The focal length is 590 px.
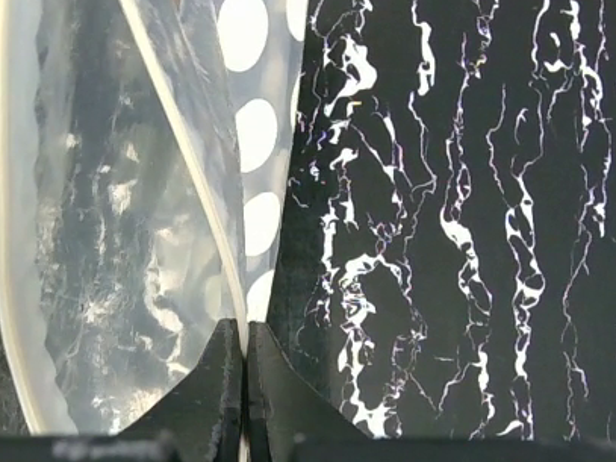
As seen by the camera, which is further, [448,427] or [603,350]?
[603,350]

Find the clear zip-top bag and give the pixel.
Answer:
(124, 193)

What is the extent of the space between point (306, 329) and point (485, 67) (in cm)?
23.6

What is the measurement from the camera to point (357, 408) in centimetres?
43.0

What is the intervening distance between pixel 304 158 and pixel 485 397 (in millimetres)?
230

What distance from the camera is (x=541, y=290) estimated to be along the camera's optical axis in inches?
18.79

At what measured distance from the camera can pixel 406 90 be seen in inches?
17.35

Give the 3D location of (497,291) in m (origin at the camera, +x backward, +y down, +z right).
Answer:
(-0.465, 0.047, 0.143)

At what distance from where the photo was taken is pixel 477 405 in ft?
1.512

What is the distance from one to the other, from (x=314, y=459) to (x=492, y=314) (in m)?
0.452

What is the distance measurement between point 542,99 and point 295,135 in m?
0.201

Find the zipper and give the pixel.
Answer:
(162, 85)

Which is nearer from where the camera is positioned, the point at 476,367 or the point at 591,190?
the point at 476,367

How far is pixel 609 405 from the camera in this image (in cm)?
49.9

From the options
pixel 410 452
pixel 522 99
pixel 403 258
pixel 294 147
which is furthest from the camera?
pixel 522 99

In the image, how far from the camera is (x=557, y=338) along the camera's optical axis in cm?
48.2

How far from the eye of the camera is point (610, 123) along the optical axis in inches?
19.53

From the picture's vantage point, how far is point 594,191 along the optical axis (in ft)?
1.613

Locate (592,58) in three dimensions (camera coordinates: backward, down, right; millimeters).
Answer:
(-490, -134, 221)
